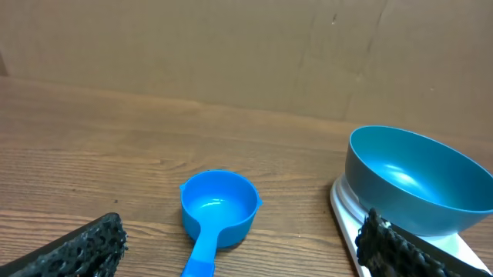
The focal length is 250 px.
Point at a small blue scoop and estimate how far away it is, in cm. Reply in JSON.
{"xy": [221, 202], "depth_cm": 31.8}
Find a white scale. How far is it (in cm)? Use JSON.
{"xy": [350, 211], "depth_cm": 31.7}
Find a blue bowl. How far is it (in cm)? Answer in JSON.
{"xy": [414, 180], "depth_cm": 36.5}
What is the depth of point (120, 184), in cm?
33.5
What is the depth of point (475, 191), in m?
0.30
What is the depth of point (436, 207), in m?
0.24
